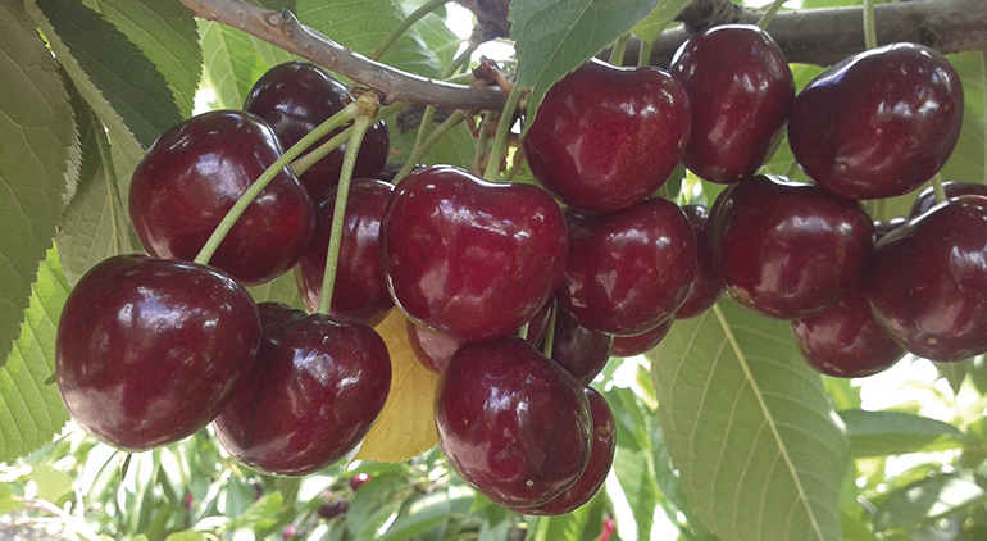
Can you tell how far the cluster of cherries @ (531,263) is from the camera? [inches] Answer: 5.1 inches
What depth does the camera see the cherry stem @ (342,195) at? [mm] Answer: 135 millimetres
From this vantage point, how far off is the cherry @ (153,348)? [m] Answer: 0.116 metres
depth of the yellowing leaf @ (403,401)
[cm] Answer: 17.7 centimetres
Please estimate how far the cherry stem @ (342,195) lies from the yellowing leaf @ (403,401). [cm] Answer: 5.5 centimetres
